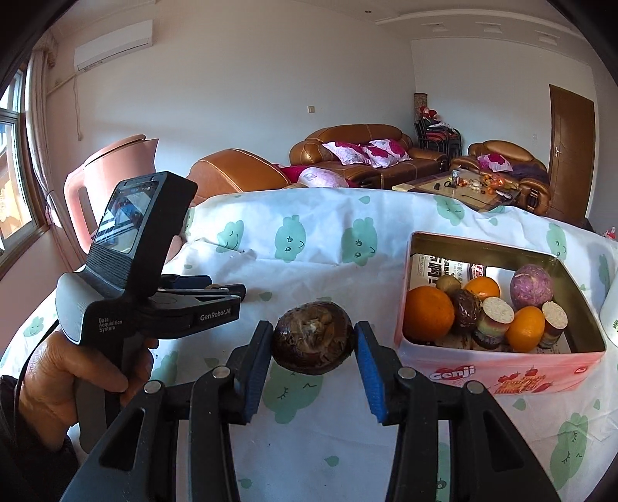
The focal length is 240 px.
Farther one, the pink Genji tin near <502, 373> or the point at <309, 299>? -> It's the point at <309, 299>.
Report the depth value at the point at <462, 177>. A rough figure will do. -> Somewhere near 5 feet.
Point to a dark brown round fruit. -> <313, 338>
